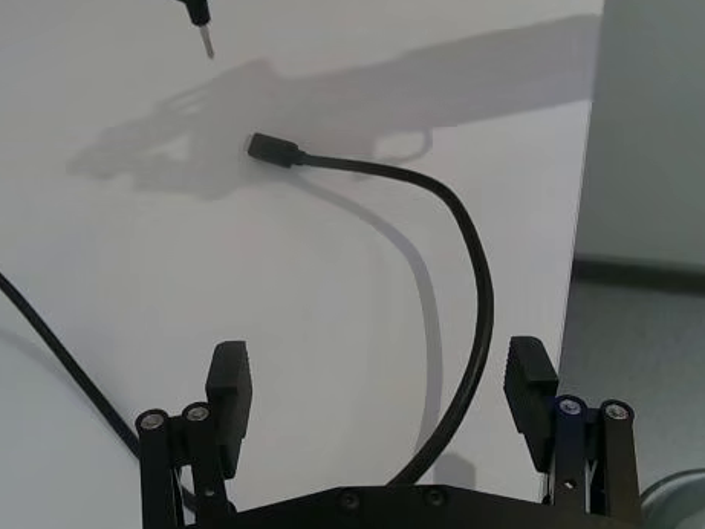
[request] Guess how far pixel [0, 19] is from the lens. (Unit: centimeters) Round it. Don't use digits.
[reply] Fifty centimetres
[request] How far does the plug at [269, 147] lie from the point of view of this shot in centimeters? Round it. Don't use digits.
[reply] Thirty-four centimetres
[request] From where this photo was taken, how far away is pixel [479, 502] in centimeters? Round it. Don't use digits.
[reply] Eleven centimetres
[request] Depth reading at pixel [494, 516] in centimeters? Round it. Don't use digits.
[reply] Eleven centimetres
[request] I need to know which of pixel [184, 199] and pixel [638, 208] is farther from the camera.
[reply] Pixel [638, 208]
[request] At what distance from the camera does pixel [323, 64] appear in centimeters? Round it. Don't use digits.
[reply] Forty centimetres
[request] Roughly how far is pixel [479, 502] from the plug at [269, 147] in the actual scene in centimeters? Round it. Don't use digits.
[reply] Twenty-six centimetres
